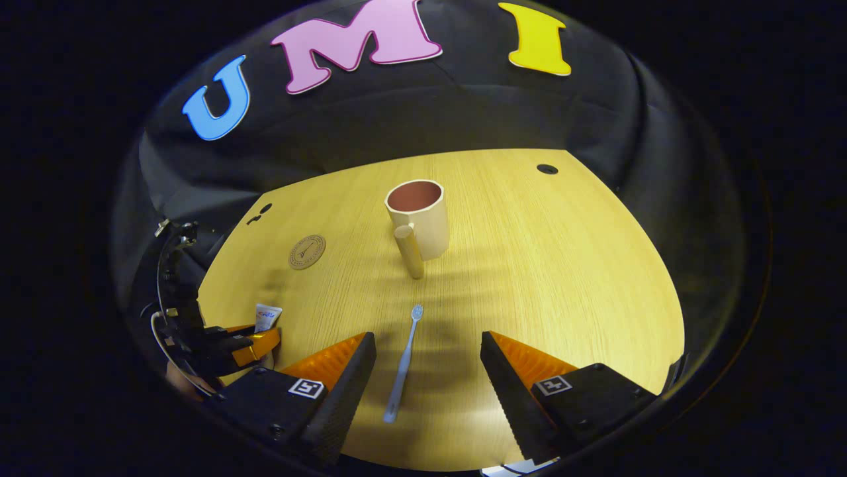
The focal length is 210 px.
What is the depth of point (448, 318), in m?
0.24
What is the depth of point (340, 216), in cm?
44.4
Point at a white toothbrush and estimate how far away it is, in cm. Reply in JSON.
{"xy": [401, 378], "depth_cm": 19.6}
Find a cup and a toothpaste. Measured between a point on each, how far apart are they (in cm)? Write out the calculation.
Cup: pixel (415, 204), depth ≈ 31.2 cm
Toothpaste: pixel (268, 313), depth ≈ 27.5 cm
Offset in the image plane ≈ 32.3 cm
Depth offset = 31.2 - 27.5 = 3.7 cm
Total distance = √(offset in the image plane² + depth offset²) = √(32.3² + 3.7²) = 32.5 cm
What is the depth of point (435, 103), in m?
0.39
